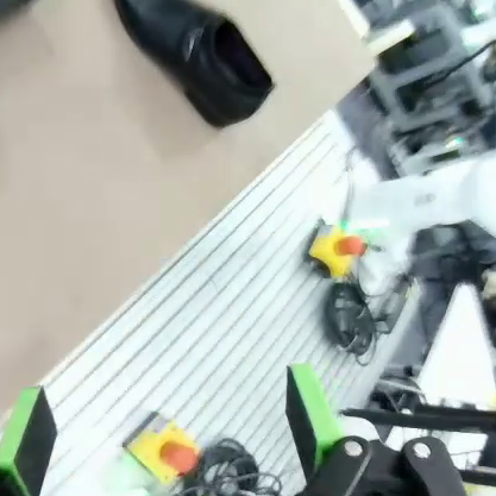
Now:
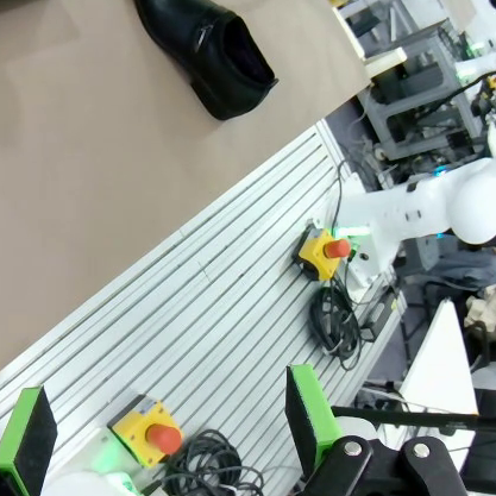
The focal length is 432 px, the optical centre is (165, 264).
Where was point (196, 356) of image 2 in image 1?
[208, 367]
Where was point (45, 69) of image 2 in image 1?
[25, 96]
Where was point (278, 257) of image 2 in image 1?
[288, 257]
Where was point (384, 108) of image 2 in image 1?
[392, 79]
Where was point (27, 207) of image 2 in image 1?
[19, 249]
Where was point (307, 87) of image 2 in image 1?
[309, 79]
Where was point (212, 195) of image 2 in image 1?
[213, 211]
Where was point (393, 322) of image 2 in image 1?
[408, 311]
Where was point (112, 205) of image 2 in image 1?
[107, 235]
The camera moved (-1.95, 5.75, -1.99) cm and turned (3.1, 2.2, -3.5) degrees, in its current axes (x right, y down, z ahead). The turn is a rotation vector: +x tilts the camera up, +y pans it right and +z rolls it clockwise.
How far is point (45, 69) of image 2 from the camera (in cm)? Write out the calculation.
Match in image 1: (25, 96)
Lens distortion: too large to triangulate
Depth by eye ≈ 45.5 cm
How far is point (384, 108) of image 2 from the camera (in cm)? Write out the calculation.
Match in image 1: (392, 79)
Lens distortion: too large to triangulate
Depth by eye ≈ 220.8 cm
